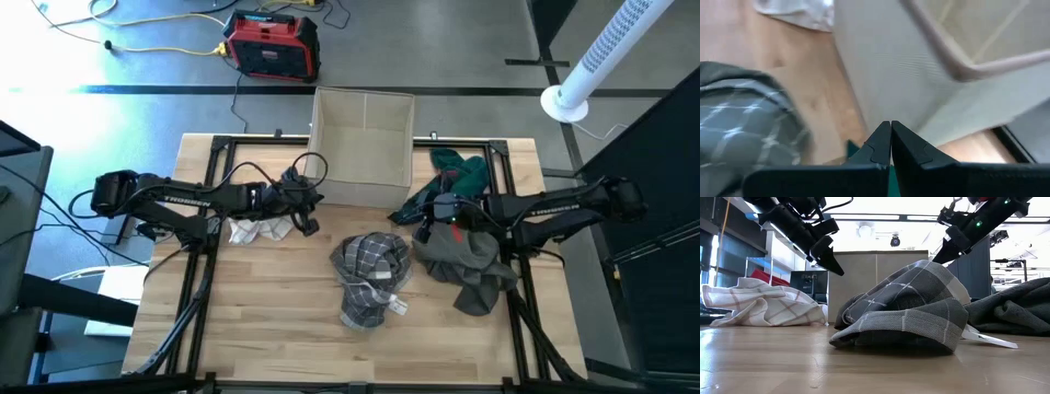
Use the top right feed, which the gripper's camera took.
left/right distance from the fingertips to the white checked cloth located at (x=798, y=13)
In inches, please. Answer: Approximately 6.1 inches left.
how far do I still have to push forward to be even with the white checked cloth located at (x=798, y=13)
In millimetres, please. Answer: About 271 millimetres.
